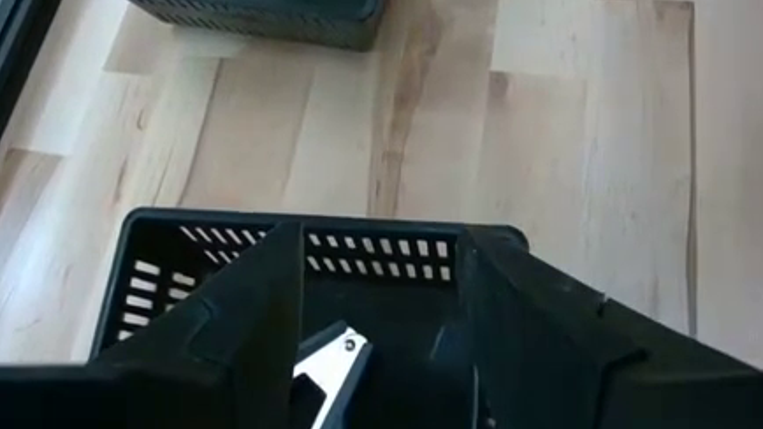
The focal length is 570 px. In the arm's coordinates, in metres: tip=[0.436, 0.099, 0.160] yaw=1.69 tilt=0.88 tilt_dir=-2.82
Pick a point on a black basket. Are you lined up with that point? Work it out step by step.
Black basket: pixel (157, 287)
Where the gripper would land if it went straight down: (440, 361)
Offset right in the picture ≈ -0.112 m
Offset up in the picture ≈ 0.029 m
Picture right, in the arm's axes = (cos(yaw), sin(yaw)) = (cos(1.69), sin(1.69)) = (-0.119, 0.993)
Picture up, in the arm's axes = (-sin(yaw), cos(yaw)) = (-0.993, -0.119)
Move = offset right × picture right + offset up × picture up = -0.112 × (-0.119, 0.993) + 0.029 × (-0.993, -0.119) = (-0.015, -0.115) m
New position = tip + move = (0.436, 0.099) + (-0.015, -0.115) = (0.421, -0.016) m
Distance to move = √((-0.015)² + (-0.115)²) = 0.116 m
Lined up (within 0.02 m)? 0.116 ≥ 0.02, so no
